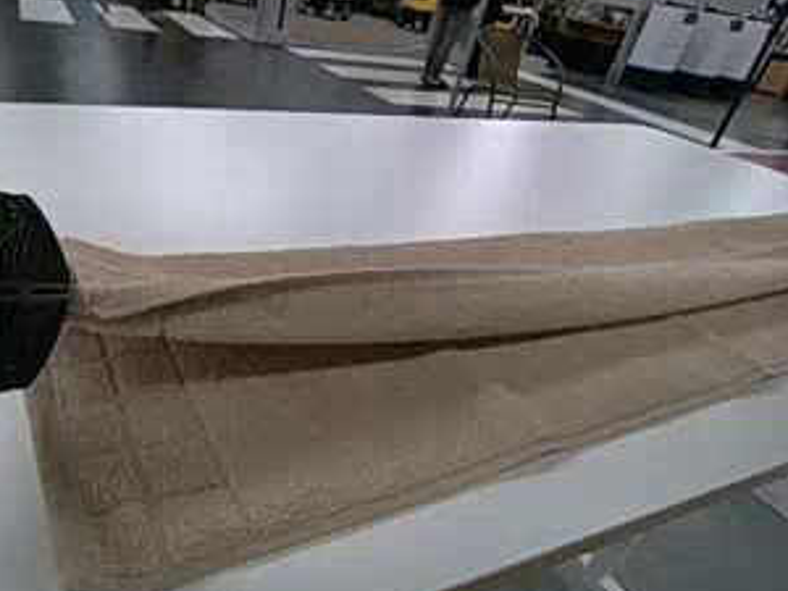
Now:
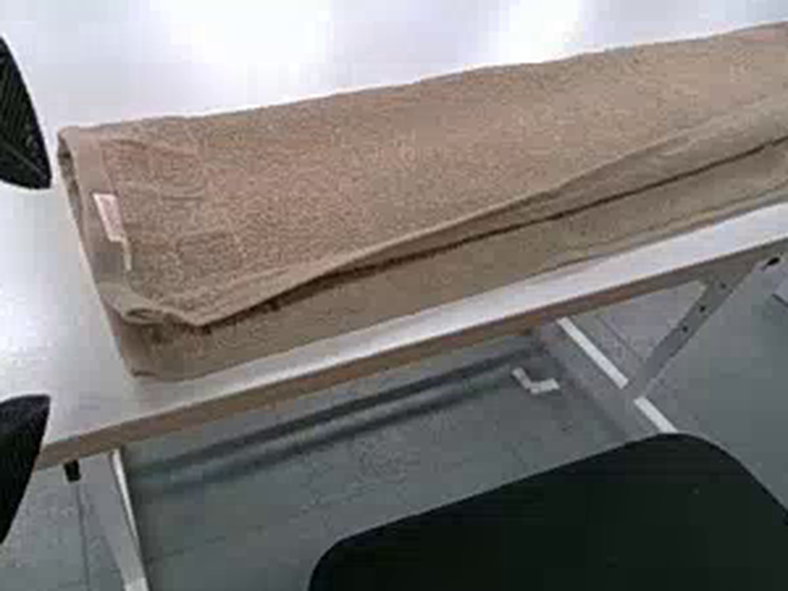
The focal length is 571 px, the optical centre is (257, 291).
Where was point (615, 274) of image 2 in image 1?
[596, 475]
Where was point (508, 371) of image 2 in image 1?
hidden
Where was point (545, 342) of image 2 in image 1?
hidden
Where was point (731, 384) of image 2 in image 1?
[665, 542]
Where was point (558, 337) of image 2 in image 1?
hidden
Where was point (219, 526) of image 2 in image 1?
out of view
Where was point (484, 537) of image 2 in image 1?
out of view
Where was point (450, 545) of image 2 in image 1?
out of view
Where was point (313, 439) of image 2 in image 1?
out of view
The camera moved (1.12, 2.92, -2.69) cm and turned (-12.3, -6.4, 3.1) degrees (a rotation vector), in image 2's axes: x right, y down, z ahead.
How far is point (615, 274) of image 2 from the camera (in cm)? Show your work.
Match in image 1: (596, 475)
Lens distortion: small
Corrected for the turn = (596, 475) rotated by (12.3, 6.4, -3.1) degrees = (678, 335)
Disparity in x = 678 - 615 = 63 px
Pixels from centre = 678 - 257 = 421 px
Depth = (focal length * move right - pixels from centre * move ahead) / disparity = (571 * 1.12 - 421 * (-2.69)) / 63 = (639.52 - (-1132.49)) / 63 = 1772.01 / 63 = 28.1 cm
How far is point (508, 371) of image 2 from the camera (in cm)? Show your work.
Match in image 1: hidden, so can't triangulate
Depth: about 126.1 cm
